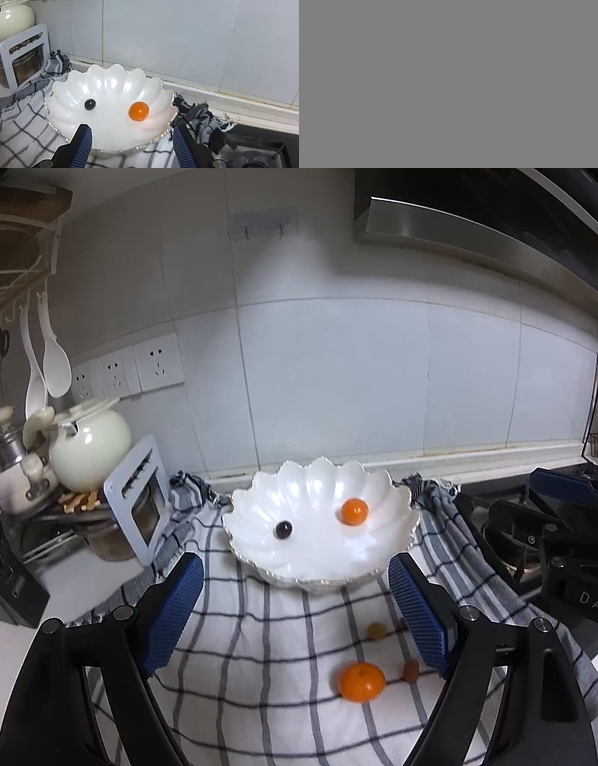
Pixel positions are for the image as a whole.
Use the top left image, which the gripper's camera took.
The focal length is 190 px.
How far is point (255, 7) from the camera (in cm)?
34.8
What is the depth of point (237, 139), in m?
0.329
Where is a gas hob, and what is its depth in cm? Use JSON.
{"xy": [283, 160], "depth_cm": 26.8}
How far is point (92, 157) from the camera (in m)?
0.341
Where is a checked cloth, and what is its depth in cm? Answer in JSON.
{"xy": [16, 136], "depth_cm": 35.7}
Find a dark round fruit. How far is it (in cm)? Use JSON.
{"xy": [90, 104], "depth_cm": 43.8}
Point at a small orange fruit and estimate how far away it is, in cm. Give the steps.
Location: (139, 110)
Opposite edges: (128, 110), (149, 112)
Apparent size = √((149 - 128)² + (112 - 110)²) = 21 px
True size ≈ 4.7 cm
Depth = focal length × true size / apparent size = 190 × 4.7 / 21 = 42.5 cm
